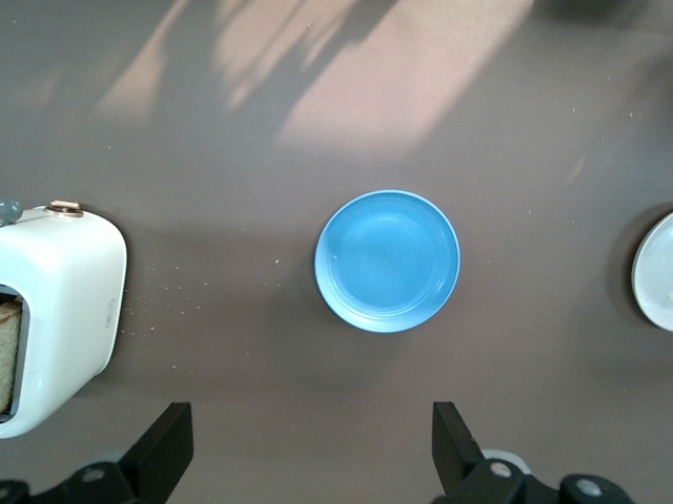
Question: To get the toaster out of the picture by the shortest sideways route, do I slide it left or right?
Answer: left

Question: If a perception system reported the toaster's side relative to the gripper in the camera view with left and right swapped by a bug, which side would it report, right or left?
Answer: right

